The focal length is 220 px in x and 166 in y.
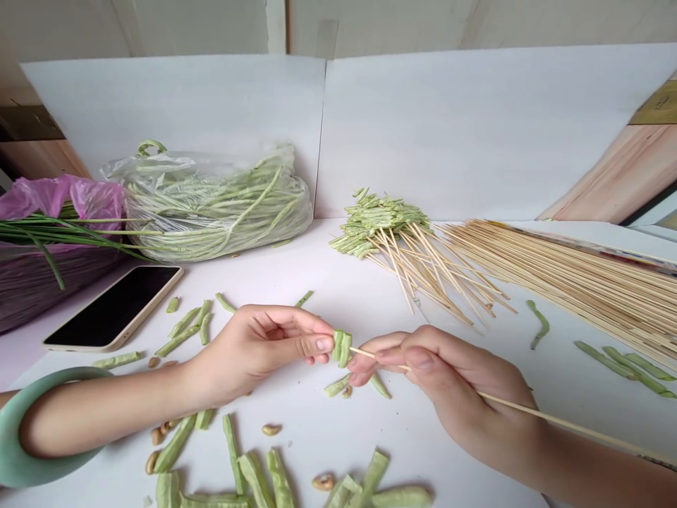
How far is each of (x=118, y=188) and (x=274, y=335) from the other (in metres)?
0.335

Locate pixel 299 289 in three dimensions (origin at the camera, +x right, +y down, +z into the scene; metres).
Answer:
(-0.055, 0.064, 0.297)

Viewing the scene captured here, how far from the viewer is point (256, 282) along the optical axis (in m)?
0.301

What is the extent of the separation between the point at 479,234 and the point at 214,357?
0.523 meters

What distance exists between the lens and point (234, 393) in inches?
5.19

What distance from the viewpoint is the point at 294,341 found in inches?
6.21

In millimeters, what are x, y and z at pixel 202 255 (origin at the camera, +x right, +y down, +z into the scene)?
(-213, 4, 306)

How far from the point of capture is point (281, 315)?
0.553 ft

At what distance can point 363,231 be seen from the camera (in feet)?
1.293

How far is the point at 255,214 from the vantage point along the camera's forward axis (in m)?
0.330

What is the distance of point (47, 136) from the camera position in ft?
1.016

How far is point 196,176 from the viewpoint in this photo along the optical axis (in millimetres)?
272

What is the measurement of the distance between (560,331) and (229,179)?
0.466 meters

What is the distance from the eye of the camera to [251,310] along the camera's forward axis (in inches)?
6.43

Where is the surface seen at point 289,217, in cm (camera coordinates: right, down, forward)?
(-8.8, -8.6, 37.4)
